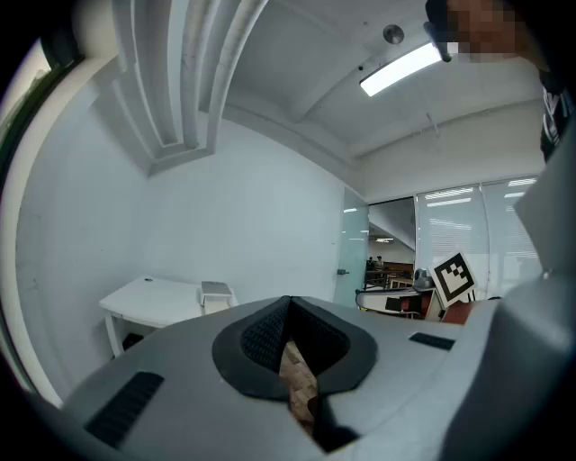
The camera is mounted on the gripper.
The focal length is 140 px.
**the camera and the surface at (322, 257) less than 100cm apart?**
No

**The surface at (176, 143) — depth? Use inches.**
38in

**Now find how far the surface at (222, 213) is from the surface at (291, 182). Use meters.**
0.88m

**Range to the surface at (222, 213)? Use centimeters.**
120cm

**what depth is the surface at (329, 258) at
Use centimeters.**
188cm

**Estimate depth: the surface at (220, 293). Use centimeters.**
78cm

